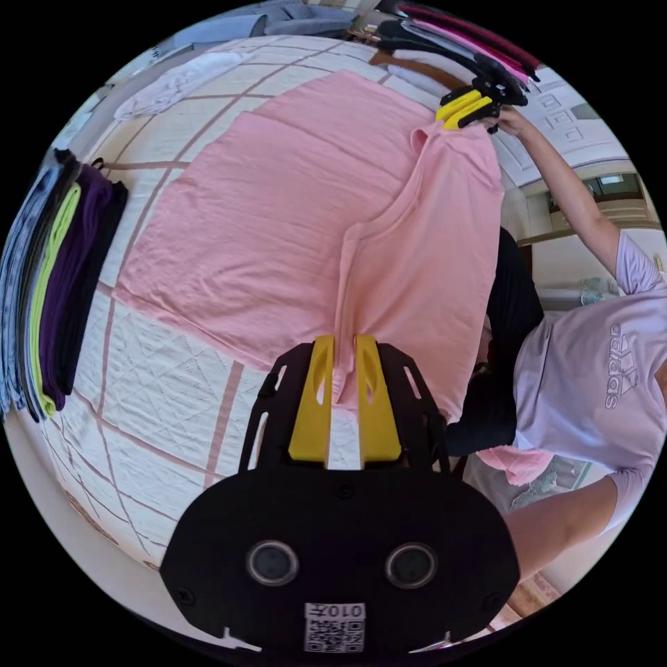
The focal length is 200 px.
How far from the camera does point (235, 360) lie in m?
0.185

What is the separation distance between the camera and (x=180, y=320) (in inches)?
6.38
